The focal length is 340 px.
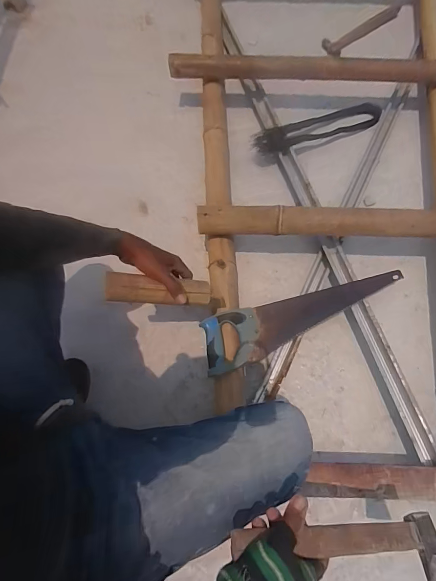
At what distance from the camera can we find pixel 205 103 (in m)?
1.098

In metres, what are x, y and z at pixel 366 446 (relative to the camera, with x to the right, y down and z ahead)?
(0.333, 0.351, 0.688)

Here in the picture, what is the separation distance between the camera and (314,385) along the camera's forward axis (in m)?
0.762

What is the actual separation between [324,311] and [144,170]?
0.681 metres

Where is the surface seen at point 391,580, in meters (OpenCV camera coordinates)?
(0.346, 0.581, 0.591)

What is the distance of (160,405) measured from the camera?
0.779 m

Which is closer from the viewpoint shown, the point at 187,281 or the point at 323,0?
the point at 187,281

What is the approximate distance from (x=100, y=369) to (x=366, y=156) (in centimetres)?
91.7

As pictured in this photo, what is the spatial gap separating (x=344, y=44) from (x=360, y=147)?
17.73 inches

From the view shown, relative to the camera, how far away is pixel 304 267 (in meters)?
0.868

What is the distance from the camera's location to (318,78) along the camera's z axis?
0.988 metres

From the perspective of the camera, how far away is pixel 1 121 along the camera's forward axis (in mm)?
1165

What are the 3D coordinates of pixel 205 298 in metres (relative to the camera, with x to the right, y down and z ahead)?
(-0.018, 0.022, 0.657)

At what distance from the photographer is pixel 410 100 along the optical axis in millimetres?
1022

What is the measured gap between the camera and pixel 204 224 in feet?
2.588

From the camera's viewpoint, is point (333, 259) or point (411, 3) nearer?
point (333, 259)

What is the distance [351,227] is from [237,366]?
400 mm

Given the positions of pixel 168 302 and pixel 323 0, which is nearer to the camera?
pixel 168 302

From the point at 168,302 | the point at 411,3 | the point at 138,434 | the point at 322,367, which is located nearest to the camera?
the point at 138,434

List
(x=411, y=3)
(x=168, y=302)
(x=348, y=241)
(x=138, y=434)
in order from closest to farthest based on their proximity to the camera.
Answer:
(x=138, y=434) < (x=168, y=302) < (x=348, y=241) < (x=411, y=3)

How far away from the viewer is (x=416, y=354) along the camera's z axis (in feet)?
2.488

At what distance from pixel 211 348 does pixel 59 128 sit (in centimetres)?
91.5

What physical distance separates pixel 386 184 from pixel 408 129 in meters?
0.203
